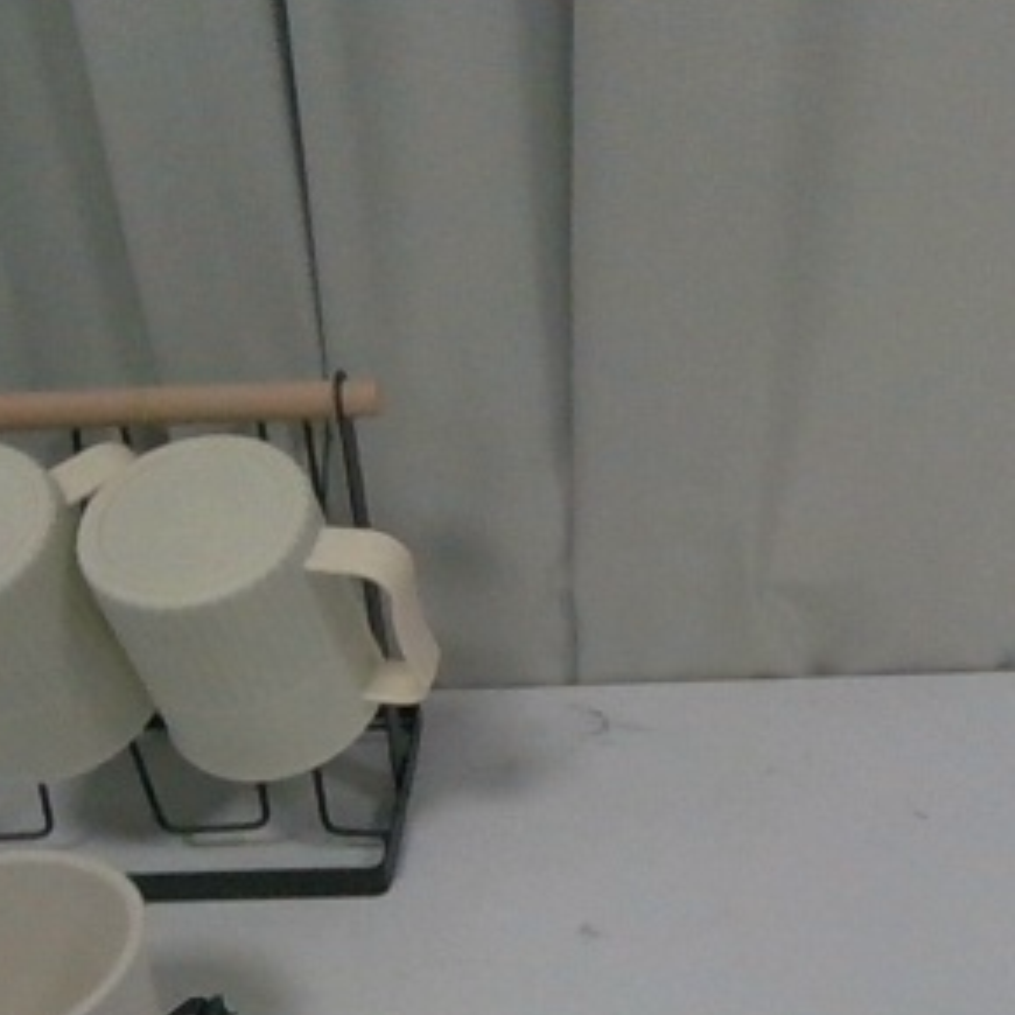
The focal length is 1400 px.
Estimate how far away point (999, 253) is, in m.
0.526
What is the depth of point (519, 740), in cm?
61.9
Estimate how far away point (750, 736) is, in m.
0.618
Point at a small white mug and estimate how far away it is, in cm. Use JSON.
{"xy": [222, 579], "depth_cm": 42.4}
